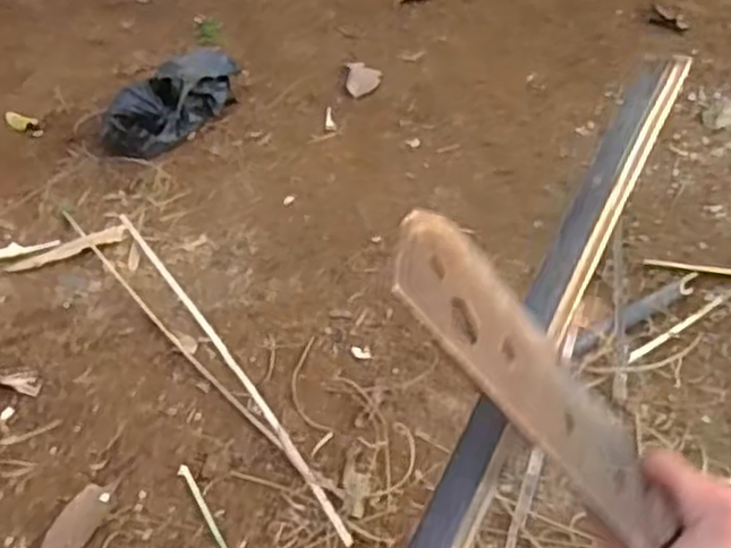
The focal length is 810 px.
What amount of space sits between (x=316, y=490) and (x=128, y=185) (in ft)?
2.379

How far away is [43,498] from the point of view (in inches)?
41.02

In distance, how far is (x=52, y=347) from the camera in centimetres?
121.8

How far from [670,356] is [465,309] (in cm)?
98.2

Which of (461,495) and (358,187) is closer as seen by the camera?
(461,495)

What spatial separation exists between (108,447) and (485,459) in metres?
0.831

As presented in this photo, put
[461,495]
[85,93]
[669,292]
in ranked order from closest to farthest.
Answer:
[461,495] < [669,292] < [85,93]

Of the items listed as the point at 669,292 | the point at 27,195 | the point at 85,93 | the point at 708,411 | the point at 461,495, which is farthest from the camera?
the point at 85,93

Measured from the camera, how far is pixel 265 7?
191.2 centimetres

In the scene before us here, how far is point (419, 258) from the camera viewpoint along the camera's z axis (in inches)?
11.36

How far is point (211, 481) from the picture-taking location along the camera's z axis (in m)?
1.041

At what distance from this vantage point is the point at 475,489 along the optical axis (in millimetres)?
356

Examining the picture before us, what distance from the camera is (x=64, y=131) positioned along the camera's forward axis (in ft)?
5.157

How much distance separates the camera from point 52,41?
72.29 inches

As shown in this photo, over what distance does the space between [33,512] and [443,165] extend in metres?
0.891

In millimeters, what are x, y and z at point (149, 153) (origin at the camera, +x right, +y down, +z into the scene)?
(-405, -226, 1526)

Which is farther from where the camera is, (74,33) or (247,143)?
(74,33)

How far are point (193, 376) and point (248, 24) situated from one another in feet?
3.269

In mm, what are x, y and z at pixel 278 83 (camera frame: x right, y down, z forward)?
(-182, -399, 1697)

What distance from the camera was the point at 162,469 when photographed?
3.466 feet

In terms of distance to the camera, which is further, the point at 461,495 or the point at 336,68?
the point at 336,68

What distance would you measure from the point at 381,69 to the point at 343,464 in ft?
3.172

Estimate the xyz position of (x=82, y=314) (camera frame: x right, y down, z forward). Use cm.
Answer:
(-43.6, 6.2, 126.1)
